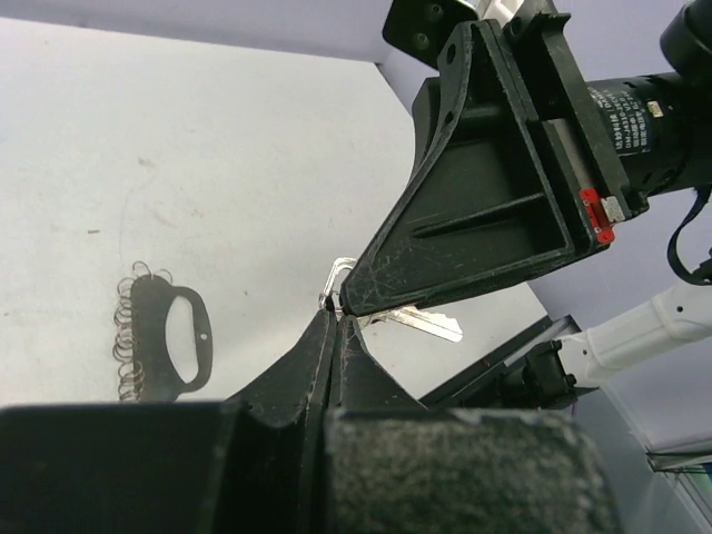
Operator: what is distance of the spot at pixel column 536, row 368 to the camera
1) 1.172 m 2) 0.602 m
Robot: 2) 0.602 m
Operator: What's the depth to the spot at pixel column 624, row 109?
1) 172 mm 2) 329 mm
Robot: 1) 172 mm
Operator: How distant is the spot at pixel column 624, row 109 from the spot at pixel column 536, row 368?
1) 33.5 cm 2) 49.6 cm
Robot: 2) 49.6 cm
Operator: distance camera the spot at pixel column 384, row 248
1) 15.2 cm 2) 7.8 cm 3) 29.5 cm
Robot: 1) 15.2 cm
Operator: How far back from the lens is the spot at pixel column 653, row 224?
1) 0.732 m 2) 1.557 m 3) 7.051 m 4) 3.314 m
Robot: 1) 0.732 m
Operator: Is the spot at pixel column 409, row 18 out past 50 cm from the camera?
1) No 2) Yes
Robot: 1) No
